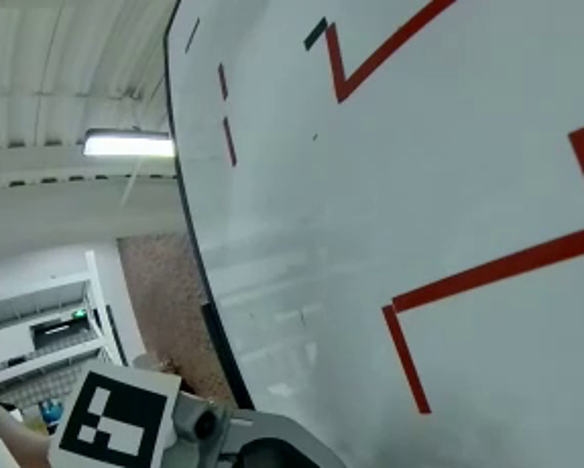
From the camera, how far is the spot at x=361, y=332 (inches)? 8.6
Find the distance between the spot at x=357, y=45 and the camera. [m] 0.202
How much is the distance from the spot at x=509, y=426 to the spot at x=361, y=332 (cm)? 12.5
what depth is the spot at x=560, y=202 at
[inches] 3.9
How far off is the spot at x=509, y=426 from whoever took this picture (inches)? 4.5
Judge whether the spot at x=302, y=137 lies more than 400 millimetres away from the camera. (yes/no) No.
